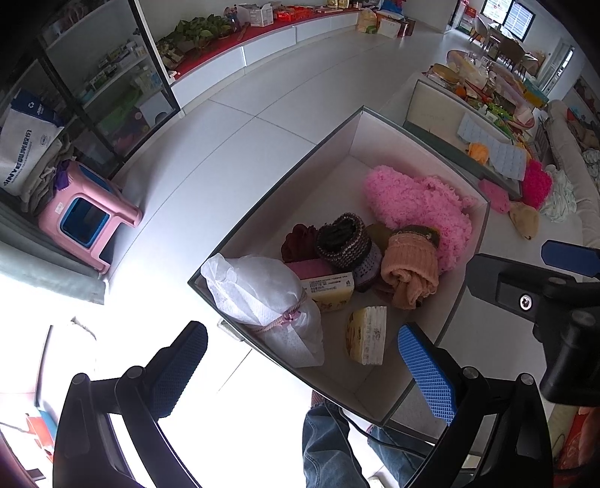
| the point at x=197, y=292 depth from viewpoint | 17cm |
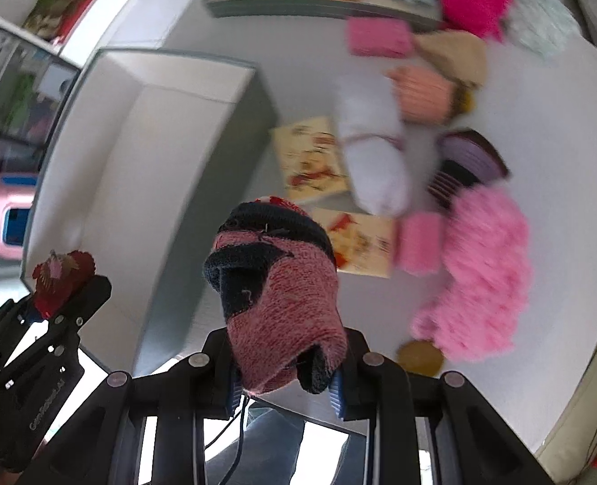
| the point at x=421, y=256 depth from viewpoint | 17cm |
